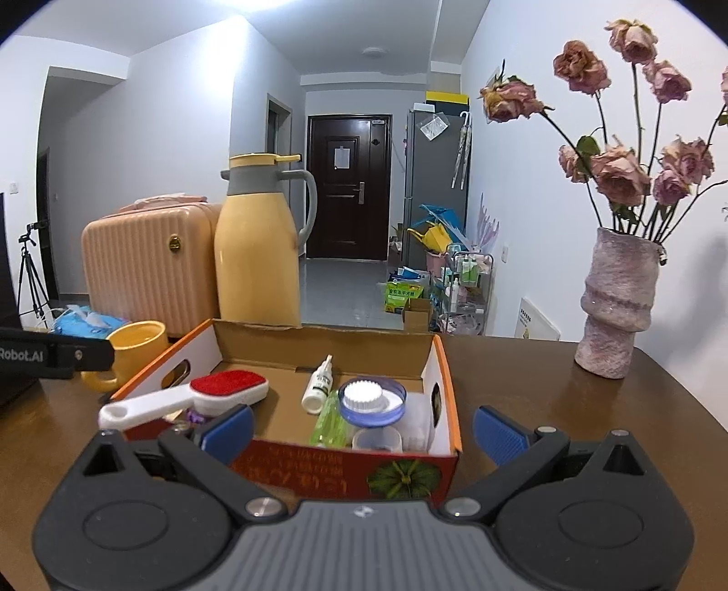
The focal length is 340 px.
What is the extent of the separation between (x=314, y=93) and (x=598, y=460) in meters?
5.185

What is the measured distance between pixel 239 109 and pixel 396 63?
217.9 cm

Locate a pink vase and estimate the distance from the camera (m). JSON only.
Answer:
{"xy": [619, 305], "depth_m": 0.415}

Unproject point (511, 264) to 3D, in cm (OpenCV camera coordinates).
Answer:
(76.6, -33.5, 163.7)

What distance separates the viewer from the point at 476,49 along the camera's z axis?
2.003 metres

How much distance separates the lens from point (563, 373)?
0.489 meters

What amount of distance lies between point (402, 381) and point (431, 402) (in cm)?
8.7

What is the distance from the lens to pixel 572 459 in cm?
7.6

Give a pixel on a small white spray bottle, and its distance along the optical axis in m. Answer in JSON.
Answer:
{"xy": [319, 384], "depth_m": 0.396}

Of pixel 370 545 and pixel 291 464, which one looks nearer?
pixel 370 545

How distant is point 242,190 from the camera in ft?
1.516

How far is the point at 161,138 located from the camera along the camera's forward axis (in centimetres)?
230.8

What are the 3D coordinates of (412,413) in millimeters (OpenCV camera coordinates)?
(47, 85, 332)

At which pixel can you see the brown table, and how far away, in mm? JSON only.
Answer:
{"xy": [569, 409], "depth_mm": 396}

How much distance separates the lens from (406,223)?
294.1 cm

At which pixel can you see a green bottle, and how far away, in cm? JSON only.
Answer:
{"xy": [328, 425], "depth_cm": 32.5}

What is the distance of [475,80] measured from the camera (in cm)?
216.1

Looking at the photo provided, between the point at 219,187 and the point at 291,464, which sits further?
the point at 219,187

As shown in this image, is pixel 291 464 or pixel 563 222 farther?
pixel 563 222

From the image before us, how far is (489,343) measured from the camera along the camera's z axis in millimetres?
593

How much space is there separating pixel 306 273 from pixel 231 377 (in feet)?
12.826
